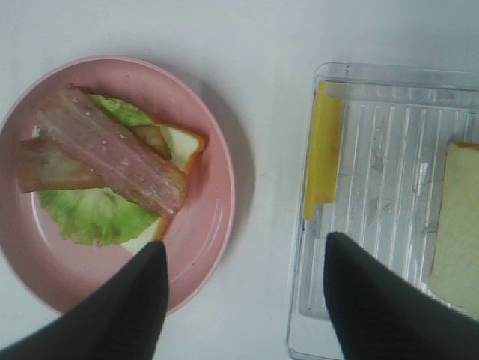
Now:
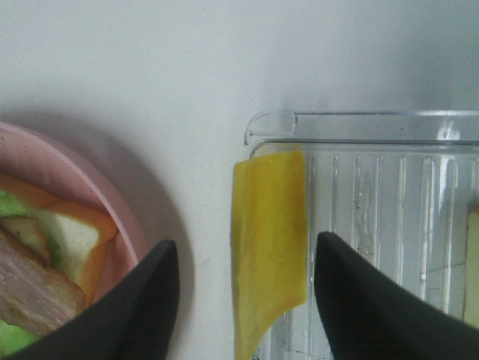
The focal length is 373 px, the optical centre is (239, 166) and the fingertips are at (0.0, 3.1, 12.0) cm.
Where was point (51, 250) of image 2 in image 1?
[166, 150]
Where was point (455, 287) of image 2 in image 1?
[435, 196]
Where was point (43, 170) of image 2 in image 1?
[153, 101]
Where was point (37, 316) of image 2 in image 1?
[150, 194]
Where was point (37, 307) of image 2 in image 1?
[152, 188]
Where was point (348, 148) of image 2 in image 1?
[372, 98]
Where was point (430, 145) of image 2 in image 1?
[427, 99]
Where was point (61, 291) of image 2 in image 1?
[172, 177]
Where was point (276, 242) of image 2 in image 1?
[320, 157]
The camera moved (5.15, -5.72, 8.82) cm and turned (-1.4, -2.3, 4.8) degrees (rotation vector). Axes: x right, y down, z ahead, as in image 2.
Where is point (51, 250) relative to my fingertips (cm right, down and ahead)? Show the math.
In image 1: (166, 150)
Lens distortion: small
With the camera's turn undone = (166, 150) rotated by (1.4, 2.3, -4.8) degrees = (180, 147)
Disparity in x = 180 − 51 = 129 px
Pixels from centre = 180 − 239 = -59 px
Depth = (focal length × move right − pixels from centre × move ahead) ÷ disparity = (373 × 5.15 − (-59) × 8.82) ÷ 129 = (1920.95 − (-520.38)) ÷ 129 = 2441.33 ÷ 129 = 18.9 cm
Right of the camera = (x − centre x) × depth ÷ focal length = (51 − 239) × 18.9 ÷ 373 = -9.5 cm
Down from the camera = (y − centre y) × depth ÷ focal length = (250 − 166) × 18.9 ÷ 373 = 4.3 cm
From the fingertips = (right, down, depth) − fingertips = (-9.5, 4.3, 18.9) − (0.0, 3.1, 12.0) = (-9.5, 1.2, 6.9) cm
Would the fingertips close on that exact spot? no
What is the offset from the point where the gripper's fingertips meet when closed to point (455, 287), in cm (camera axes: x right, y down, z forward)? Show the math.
In image 1: (435, 196)
Lens distortion: small
With the camera's turn undone = (435, 196) rotated by (1.4, 2.3, -4.8) degrees = (456, 170)
Disparity in y = 170 − 287 = -117 px
Pixels from centre = 170 − 166 = 4 px
Depth = (focal length × move down − pixels from centre × move ahead) ÷ disparity = (373 × (-5.72) − 4 × 8.82) ÷ (-117) = (-2133.56 − 35.28) ÷ (-117) = -2168.84 ÷ (-117) = 18.5 cm
Right of the camera ≈ 10.6 cm
Down from the camera ≈ 5.9 cm
From the fingertips = (right, down, depth) − fingertips = (10.6, 5.9, 18.5) − (0.0, 3.1, 12.0) = (10.6, 2.8, 6.5) cm
Would the fingertips close on that exact spot? no
